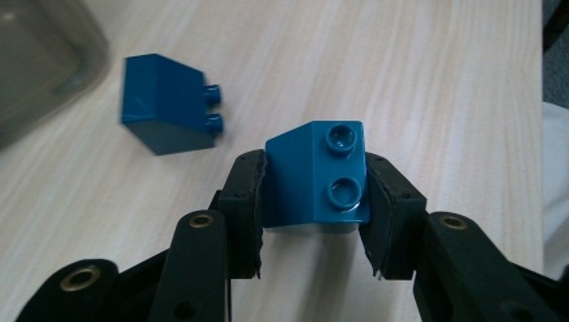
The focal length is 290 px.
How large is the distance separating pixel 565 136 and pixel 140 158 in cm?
25.5

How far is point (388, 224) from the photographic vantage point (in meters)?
0.073

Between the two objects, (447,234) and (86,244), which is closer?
(447,234)

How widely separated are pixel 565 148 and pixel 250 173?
211mm

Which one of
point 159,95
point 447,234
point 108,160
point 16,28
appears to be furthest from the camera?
point 16,28

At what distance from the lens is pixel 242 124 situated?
0.142 meters

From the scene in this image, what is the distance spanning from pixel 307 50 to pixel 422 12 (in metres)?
0.070

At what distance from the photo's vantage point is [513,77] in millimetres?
145

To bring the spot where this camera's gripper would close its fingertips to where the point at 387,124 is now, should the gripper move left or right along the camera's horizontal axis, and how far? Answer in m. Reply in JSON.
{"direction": "right", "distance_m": 0.039}

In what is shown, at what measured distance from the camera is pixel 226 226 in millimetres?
76

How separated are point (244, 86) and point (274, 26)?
0.043 meters

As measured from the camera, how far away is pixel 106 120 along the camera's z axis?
146mm

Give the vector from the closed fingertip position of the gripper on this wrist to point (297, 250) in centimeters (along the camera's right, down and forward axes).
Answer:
(-0.4, 2.9, 0.5)

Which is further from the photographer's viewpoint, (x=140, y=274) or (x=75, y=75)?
(x=75, y=75)

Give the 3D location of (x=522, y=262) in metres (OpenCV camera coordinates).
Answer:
(0.094, 0.040, 0.114)

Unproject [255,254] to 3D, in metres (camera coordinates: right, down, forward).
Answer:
(-0.008, 0.025, 0.078)

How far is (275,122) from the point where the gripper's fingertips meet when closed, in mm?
41

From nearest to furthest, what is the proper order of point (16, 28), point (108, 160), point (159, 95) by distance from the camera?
point (159, 95)
point (108, 160)
point (16, 28)

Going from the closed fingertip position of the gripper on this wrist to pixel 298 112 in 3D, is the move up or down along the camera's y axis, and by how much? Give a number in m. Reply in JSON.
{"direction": "up", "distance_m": 0.032}

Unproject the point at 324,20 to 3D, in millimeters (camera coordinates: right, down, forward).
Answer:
(23, -80, 165)

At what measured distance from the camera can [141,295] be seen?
0.064 m

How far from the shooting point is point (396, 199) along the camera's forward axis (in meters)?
0.071

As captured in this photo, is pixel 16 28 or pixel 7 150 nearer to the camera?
pixel 7 150

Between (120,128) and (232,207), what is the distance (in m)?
0.101

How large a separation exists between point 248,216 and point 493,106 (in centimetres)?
13.3

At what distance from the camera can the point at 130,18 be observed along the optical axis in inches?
6.79

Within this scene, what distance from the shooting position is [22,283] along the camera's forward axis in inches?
4.67
